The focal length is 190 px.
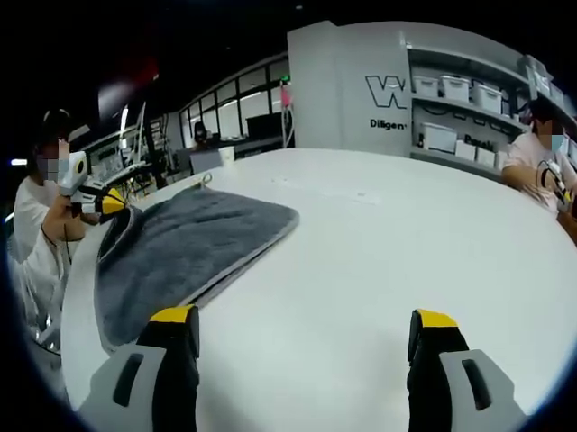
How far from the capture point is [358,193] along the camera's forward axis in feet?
1.23

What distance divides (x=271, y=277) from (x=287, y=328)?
62mm

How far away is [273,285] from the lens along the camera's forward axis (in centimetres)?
17.8

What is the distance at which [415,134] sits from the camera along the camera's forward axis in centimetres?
186.7

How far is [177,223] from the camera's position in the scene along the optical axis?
297 millimetres

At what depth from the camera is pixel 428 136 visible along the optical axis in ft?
4.94

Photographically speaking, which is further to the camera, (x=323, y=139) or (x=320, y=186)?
(x=323, y=139)

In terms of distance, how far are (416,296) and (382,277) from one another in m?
0.04

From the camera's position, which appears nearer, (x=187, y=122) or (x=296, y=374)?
(x=296, y=374)

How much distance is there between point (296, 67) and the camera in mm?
2090

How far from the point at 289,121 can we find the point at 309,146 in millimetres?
473

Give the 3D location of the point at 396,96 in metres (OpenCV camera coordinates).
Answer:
(1.225, -1.628, 1.775)

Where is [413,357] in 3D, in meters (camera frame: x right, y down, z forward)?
(0.055, 0.064, 0.063)

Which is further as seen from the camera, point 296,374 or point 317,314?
point 317,314

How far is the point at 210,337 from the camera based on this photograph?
0.409 feet

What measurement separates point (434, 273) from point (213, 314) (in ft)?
0.75

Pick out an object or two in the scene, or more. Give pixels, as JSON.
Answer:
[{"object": "seated person", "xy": [541, 148]}]

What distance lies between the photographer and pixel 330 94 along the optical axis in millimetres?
2129
